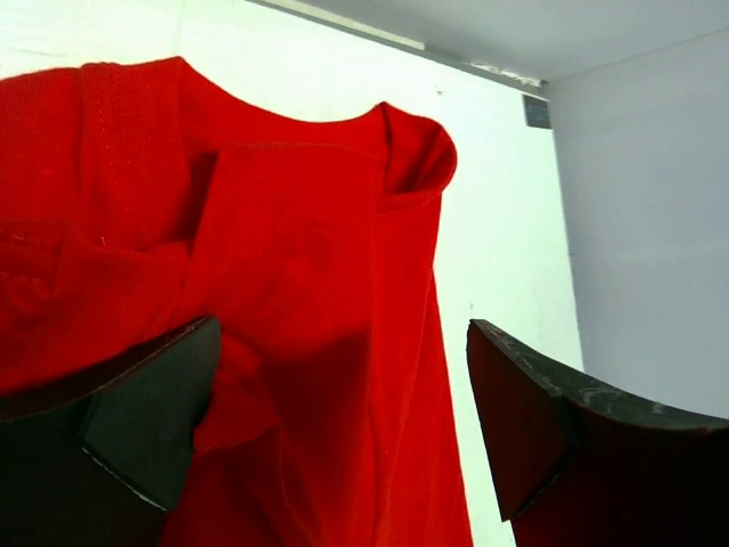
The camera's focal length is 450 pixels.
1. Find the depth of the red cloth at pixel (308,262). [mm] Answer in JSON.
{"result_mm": 160}
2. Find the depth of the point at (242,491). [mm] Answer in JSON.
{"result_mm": 140}
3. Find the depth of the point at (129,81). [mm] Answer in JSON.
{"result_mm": 136}
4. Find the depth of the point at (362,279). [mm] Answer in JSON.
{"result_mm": 170}
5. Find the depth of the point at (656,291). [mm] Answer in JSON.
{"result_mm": 589}
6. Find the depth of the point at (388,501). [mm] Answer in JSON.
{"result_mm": 217}
